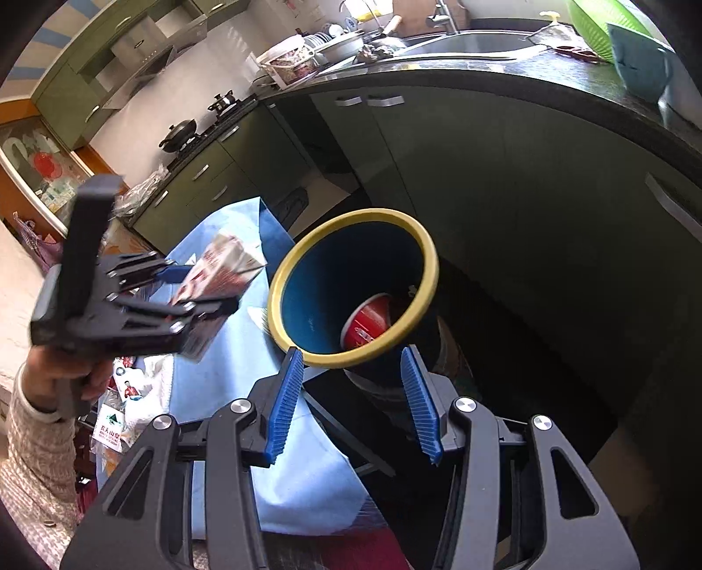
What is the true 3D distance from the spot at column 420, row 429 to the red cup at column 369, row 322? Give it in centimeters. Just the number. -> 34.9
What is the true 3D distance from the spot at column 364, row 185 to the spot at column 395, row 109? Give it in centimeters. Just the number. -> 65.1
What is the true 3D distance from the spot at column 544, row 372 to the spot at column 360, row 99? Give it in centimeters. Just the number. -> 94.1
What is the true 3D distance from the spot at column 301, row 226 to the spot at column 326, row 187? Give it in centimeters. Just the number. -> 36.2
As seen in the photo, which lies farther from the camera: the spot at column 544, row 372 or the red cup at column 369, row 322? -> spot at column 544, row 372
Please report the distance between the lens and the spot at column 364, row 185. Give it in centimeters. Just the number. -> 116.2
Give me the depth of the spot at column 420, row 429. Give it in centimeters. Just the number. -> 7.9
